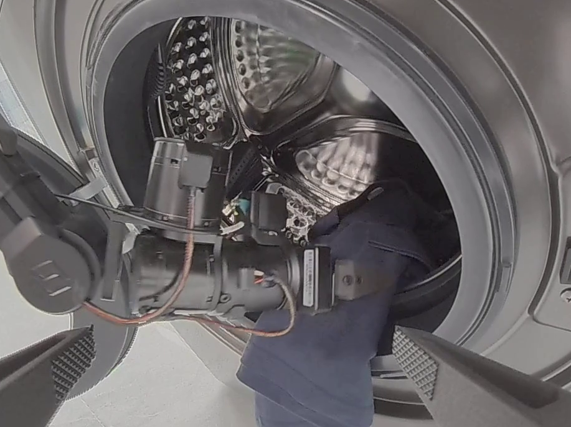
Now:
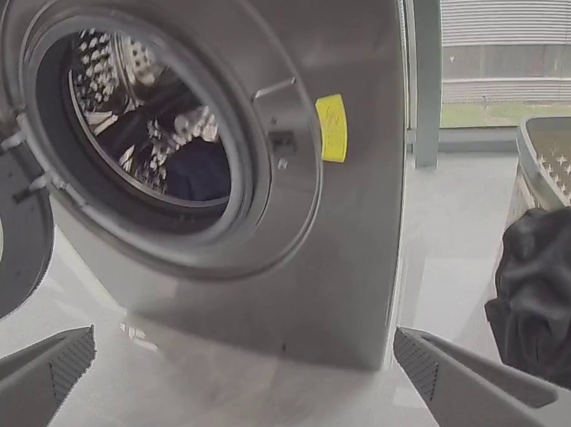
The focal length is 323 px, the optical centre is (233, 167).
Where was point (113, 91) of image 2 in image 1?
[219, 118]
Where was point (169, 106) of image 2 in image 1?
[290, 137]
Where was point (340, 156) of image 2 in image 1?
out of view
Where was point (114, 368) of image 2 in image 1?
out of view
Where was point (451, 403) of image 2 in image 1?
on the gripper
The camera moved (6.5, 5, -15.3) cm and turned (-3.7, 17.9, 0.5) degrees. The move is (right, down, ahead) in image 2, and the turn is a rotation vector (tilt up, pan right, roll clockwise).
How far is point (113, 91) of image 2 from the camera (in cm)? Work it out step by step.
Match in image 1: (219, 118)
Lens distortion: too large to triangulate
Depth by eye ≈ 67.2 cm
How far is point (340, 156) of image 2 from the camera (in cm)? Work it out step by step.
Match in image 1: out of view, so can't triangulate
Depth by eye ≈ 25.6 cm
